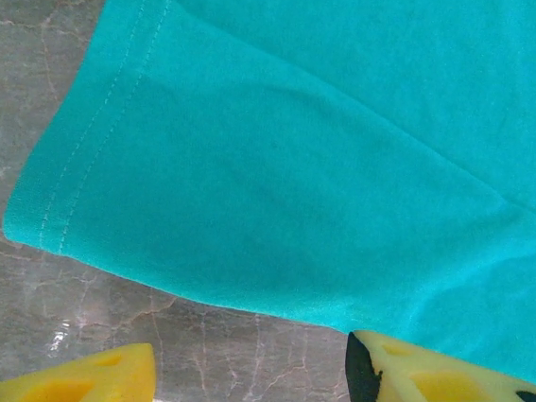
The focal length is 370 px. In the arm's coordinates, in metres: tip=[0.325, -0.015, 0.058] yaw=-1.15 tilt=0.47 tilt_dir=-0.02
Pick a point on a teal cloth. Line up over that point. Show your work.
Teal cloth: pixel (318, 155)
Where the gripper would land: (228, 310)
Offset right in the picture ~ 0.036 m
Offset up in the picture ~ 0.054 m
Picture right, in the arm's axes = (cos(yaw), sin(yaw)) = (cos(-1.15), sin(-1.15)) = (0.408, -0.913)
Picture up, in the arm's axes = (-sin(yaw), cos(yaw)) = (0.913, 0.408)
Move = offset right * picture right + offset up * picture up = 0.036 * (0.408, -0.913) + 0.054 * (0.913, 0.408) = (0.064, -0.011) m
New position = tip + move = (0.325, -0.015) + (0.064, -0.011) = (0.389, -0.026) m
Distance to move = sqrt(0.064**2 + (-0.011)**2) = 0.065 m
Lined up before moving (within 0.02 m)? 0.065 >= 0.02, so no
